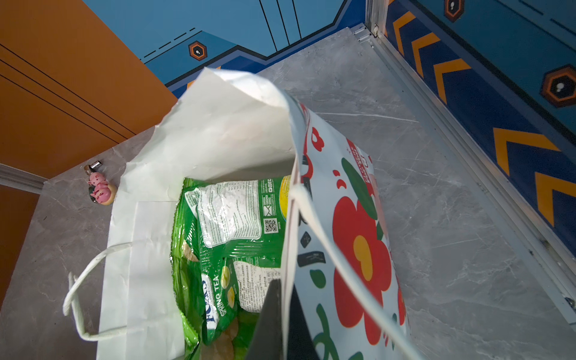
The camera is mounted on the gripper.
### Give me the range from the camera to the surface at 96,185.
0.562 metres

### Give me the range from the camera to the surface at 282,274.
0.091 metres

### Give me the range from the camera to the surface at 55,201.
0.648 metres

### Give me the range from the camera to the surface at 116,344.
0.173 metres

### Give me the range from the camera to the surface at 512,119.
0.303 metres

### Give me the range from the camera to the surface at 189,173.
0.188 metres

